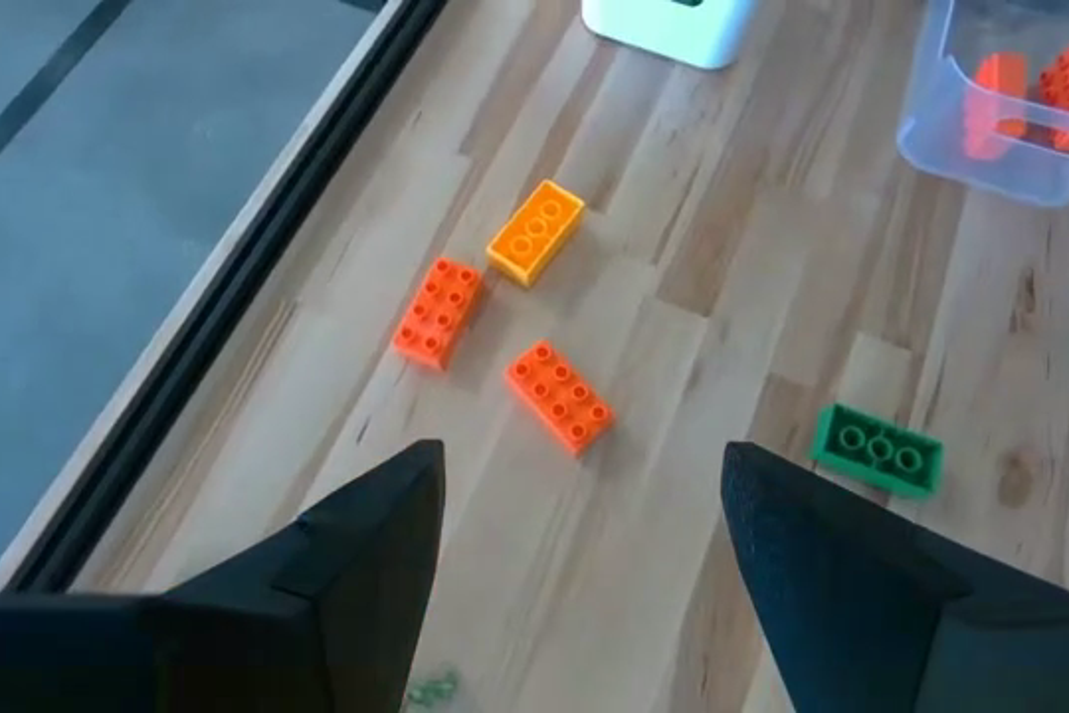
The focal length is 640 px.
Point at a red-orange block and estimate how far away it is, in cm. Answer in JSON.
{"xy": [1000, 72], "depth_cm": 41.0}
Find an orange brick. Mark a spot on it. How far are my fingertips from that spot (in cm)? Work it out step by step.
Where the fingertips would meet: pixel (596, 474), depth ~ 11.0 cm
Orange brick: pixel (547, 385), depth ~ 37.3 cm
Ahead = object depth - fingertip depth = 37.3 - 11.0 = 26.3 cm
Right of the fingertips ~ -0.4 cm
Down from the fingertips ~ -0.6 cm
Distance = sqrt(ahead**2 + right**2 + down**2) = sqrt(26.3**2 + (-0.4)**2 + (-0.6)**2) = 26.3 cm
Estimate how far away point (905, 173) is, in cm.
44.3
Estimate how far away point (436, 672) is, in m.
0.34
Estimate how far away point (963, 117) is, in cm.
39.5
